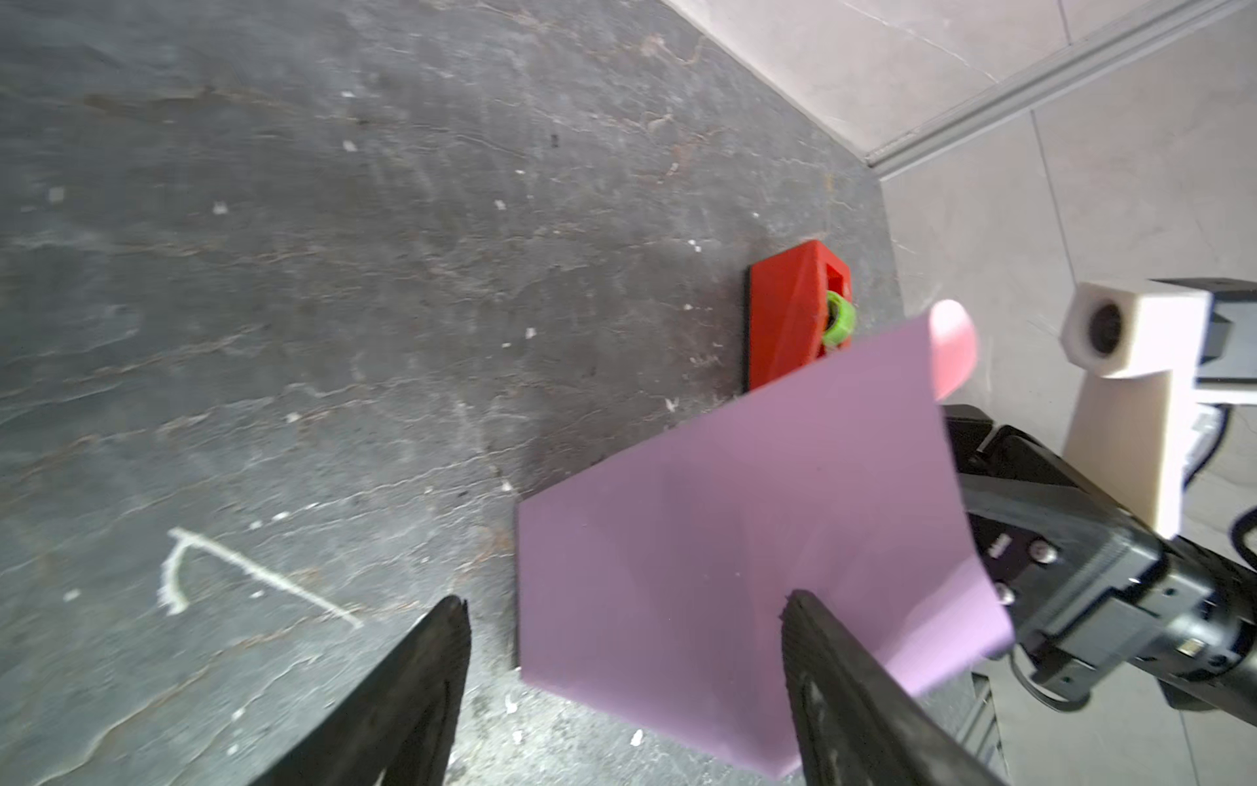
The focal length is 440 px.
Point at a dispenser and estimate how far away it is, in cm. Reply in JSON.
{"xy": [796, 319], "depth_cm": 34.1}
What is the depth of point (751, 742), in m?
0.107
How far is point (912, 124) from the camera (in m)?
0.640
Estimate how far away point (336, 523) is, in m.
0.174
